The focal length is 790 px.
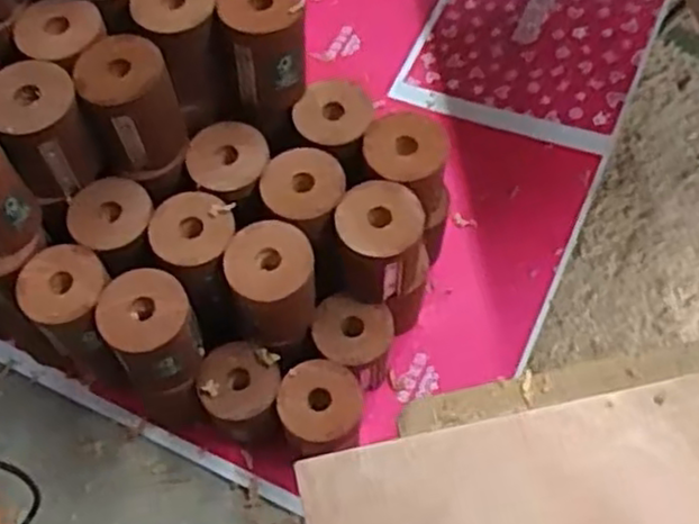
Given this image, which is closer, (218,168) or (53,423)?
(218,168)

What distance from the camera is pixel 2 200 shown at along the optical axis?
0.63 meters

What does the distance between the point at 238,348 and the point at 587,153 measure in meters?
0.48

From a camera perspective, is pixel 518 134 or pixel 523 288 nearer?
pixel 523 288

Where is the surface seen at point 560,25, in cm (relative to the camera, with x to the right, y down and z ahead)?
(26.9, -30.4, 103.6)

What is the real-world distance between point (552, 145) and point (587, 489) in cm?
57.9

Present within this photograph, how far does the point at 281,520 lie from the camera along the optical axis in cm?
77.9

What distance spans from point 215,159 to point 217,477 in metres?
0.32

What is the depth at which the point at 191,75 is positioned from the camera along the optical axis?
2.413 feet

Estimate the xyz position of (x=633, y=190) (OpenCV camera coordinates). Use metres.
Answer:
(0.323, -0.082, 0.928)

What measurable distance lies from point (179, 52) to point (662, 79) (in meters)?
0.62

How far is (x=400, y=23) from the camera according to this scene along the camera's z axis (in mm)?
1075

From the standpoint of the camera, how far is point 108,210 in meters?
0.71

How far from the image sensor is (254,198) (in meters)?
0.73

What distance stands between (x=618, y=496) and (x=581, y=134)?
1.944 feet

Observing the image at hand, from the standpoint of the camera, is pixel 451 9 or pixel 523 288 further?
pixel 451 9

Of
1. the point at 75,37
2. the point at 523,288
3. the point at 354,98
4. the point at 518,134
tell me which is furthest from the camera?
the point at 518,134

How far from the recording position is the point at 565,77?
1.00 metres

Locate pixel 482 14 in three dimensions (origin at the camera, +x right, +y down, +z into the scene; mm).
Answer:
(176, -329, 1065)

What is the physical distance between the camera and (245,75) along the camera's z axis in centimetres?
74.2

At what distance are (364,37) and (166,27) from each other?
43.2cm

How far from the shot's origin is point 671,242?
882 millimetres

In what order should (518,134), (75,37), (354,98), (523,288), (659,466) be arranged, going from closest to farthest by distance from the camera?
(659,466) < (75,37) < (354,98) < (523,288) < (518,134)
